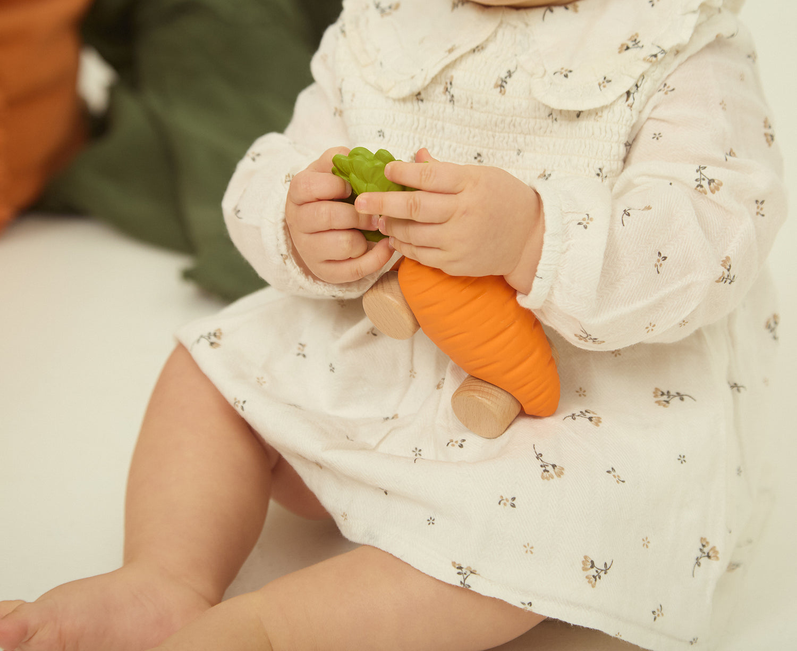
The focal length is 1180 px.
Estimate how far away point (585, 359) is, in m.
0.677
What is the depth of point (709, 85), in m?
0.653
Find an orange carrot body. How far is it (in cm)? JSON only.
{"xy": [484, 333], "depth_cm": 59.6}
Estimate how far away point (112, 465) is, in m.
0.768
